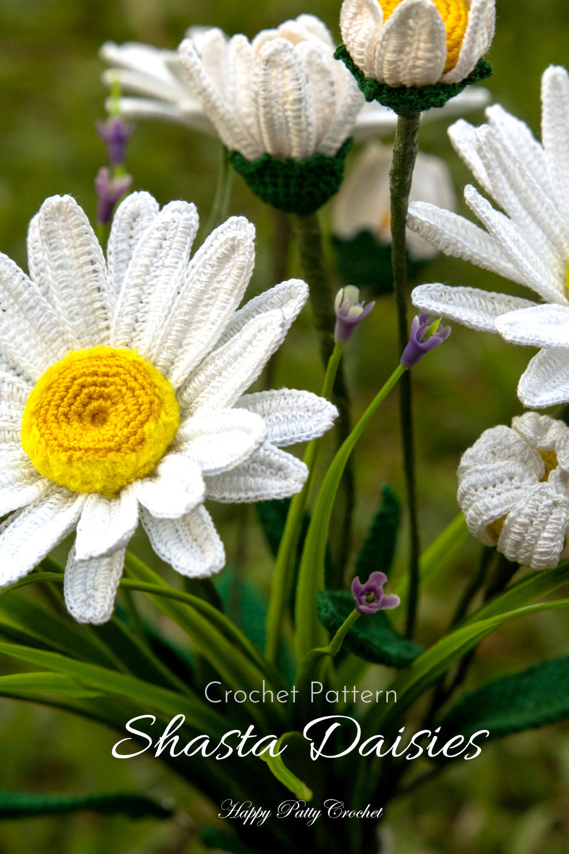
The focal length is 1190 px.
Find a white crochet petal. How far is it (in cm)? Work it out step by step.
Pixel: (206, 299)
Endpoints: (167, 376), (245, 220)
Span in pixels = sqrt((245 - 167)**2 + (376 - 220)**2) = 174 px
Real span ~ 3.6 cm
Depth = focal length * real span / span in pixels = 1190 * 3.6 / 174 = 24.6 cm
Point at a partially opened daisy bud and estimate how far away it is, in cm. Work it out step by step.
Pixel: (277, 108)
Endpoints: (216, 28), (328, 197)
Span in pixels = sqrt((328 - 216)**2 + (197 - 28)**2) = 203 px
Real span ~ 4.8 cm
Depth = focal length * real span / span in pixels = 1190 * 4.8 / 203 = 28.1 cm
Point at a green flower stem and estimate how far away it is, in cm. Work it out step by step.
Pixel: (398, 262)
Endpoints: (402, 117), (410, 634)
Span in pixels = sqrt((410 - 402)**2 + (634 - 117)**2) = 517 px
Real span ~ 10.7 cm
Depth = focal length * real span / span in pixels = 1190 * 10.7 / 517 = 24.6 cm
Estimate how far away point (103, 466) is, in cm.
24.1
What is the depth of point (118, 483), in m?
0.24
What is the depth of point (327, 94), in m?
0.28
